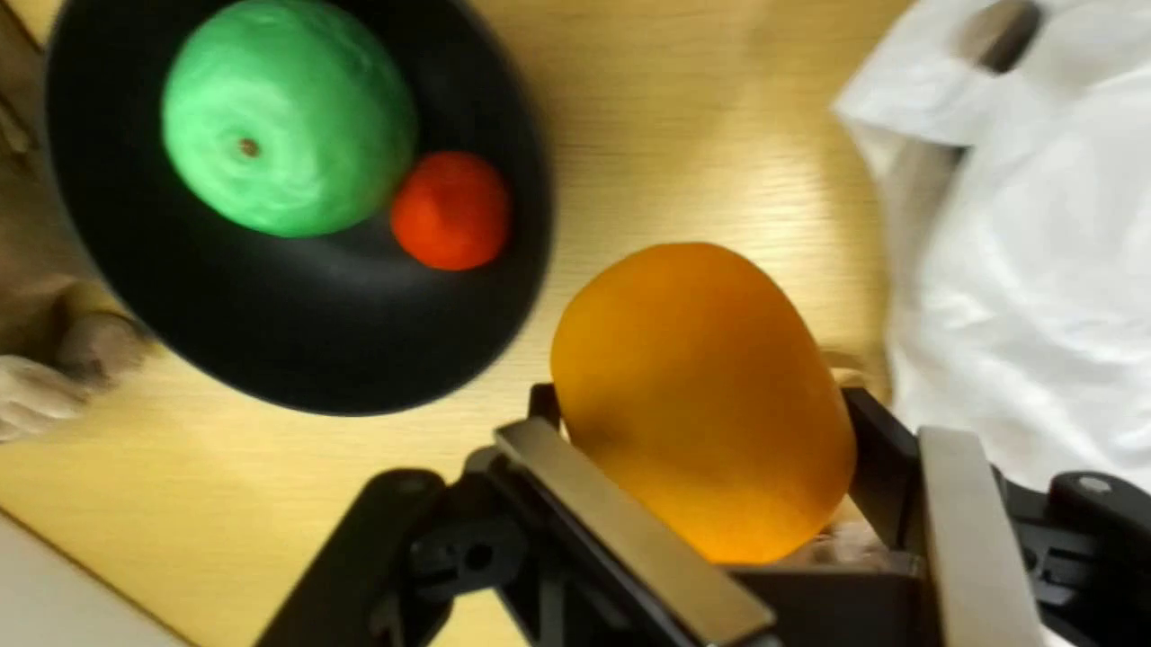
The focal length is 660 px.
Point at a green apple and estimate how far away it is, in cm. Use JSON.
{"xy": [287, 117], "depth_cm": 19.7}
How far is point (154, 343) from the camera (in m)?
0.333
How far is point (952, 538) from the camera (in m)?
0.093
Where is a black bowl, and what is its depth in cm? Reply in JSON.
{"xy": [315, 324], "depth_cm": 28.5}
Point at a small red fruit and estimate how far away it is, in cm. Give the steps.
Pixel: (450, 211)
Edges: (391, 211), (511, 211)
Apparent size = 511 - 391 = 120 px
Real size: about 4.2 cm
Distance = focal length * real size / apparent size = 660 * 4.2 / 120 = 23.1 cm
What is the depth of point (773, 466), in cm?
12.7
